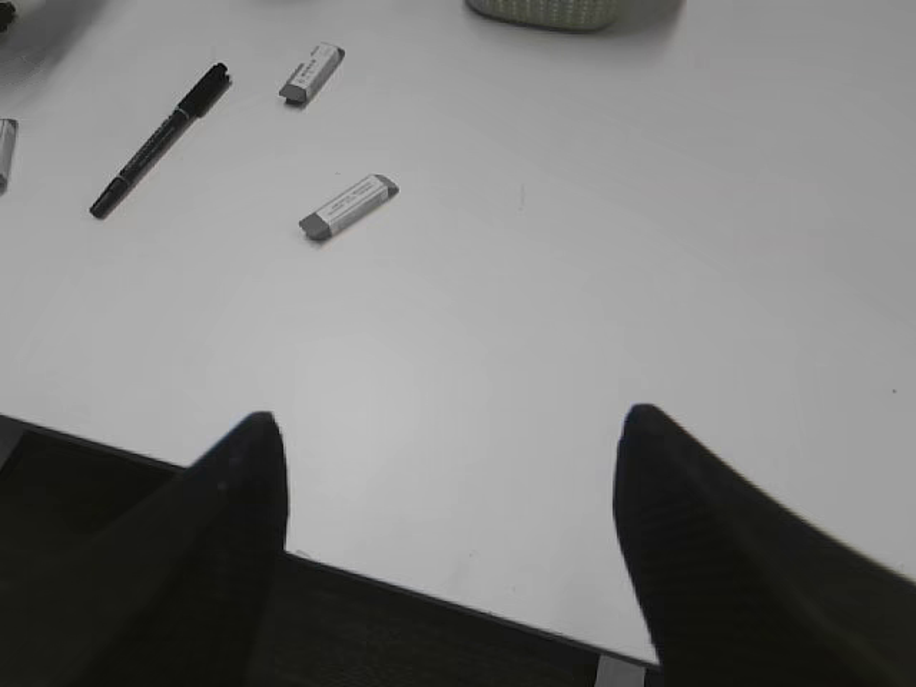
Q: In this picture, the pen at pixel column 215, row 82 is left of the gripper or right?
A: Left
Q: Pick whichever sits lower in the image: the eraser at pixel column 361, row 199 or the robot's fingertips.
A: The robot's fingertips
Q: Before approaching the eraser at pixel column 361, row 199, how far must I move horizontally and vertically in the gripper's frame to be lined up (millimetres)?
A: 49 millimeters left, 36 millimeters down
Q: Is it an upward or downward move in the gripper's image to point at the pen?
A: Up
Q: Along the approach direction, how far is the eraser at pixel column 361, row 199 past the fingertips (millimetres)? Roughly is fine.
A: 311 millimeters
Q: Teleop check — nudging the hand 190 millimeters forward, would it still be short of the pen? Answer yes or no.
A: Yes
